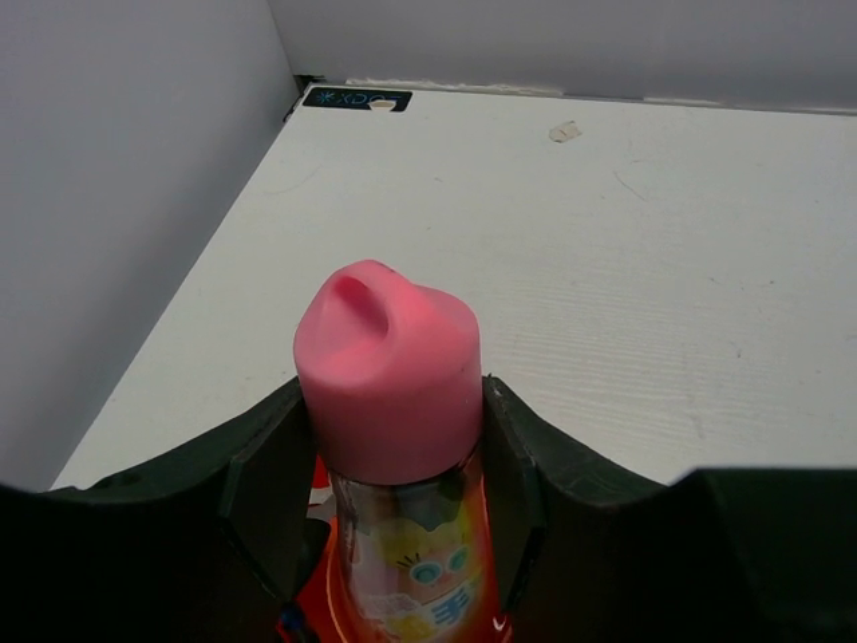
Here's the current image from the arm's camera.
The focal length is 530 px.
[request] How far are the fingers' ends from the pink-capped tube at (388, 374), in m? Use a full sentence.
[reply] Right now, the pink-capped tube at (388, 374) is 0.038 m from the gripper tips.
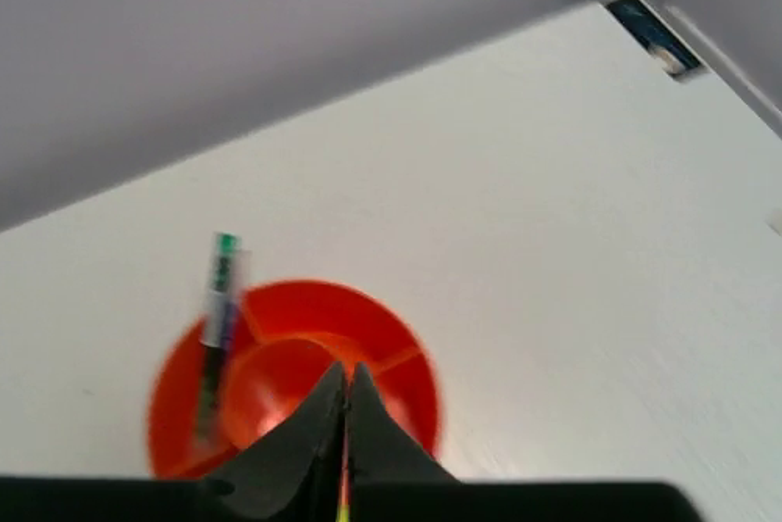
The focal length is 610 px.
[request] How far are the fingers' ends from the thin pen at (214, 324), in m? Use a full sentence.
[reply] Right now, the thin pen at (214, 324) is 0.201 m from the gripper tips.
